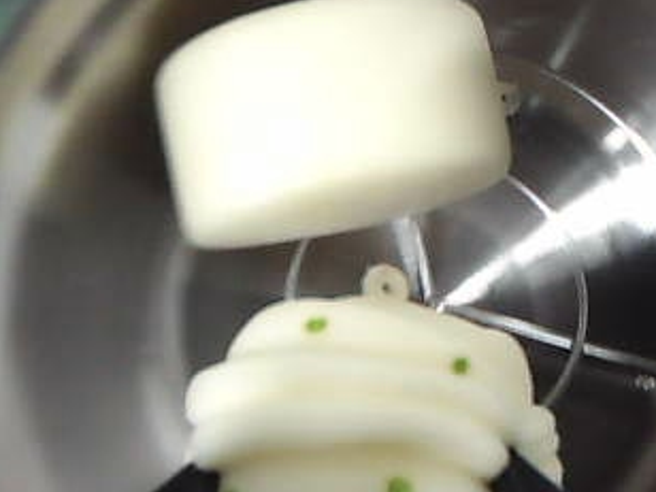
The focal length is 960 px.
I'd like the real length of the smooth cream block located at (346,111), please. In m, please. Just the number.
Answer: 0.060
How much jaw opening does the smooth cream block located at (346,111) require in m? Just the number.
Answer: 0.039
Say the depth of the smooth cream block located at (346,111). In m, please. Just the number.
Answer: 0.157
